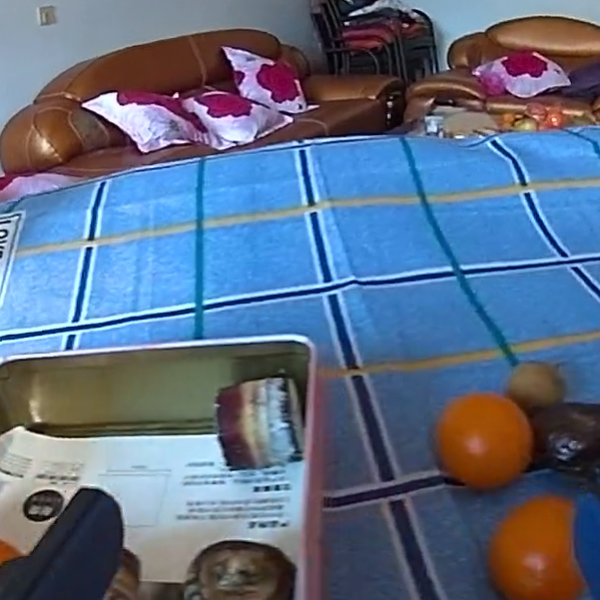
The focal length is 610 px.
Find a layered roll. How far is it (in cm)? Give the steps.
Pixel: (260, 425)
Edge pixels: (253, 380), (265, 468)
Size in the image = √((265 - 253)² + (468 - 380)²) = 89 px
True size ≈ 3.3 cm
Distance from the camera = focal length · true size / size in the image = 610 · 3.3 / 89 = 22.6 cm
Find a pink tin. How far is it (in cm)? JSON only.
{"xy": [311, 545], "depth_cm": 15.2}
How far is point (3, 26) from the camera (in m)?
2.056
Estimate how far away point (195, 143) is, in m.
2.214
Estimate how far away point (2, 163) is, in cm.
217.2
